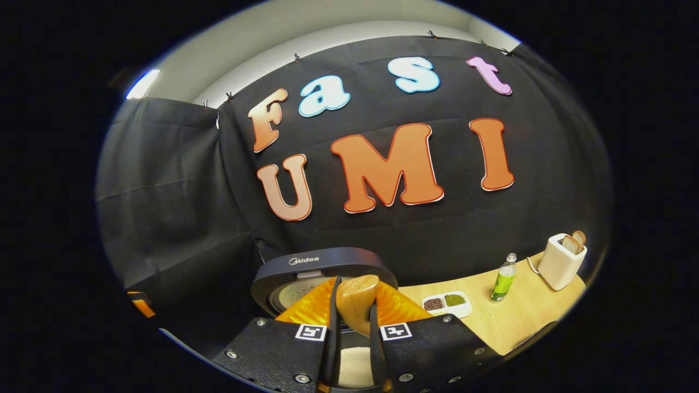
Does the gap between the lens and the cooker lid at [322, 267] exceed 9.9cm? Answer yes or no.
yes
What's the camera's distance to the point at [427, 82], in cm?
48
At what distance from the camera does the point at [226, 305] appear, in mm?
535
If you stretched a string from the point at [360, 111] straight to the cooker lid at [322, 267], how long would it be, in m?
0.62
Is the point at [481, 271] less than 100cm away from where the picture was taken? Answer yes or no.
yes
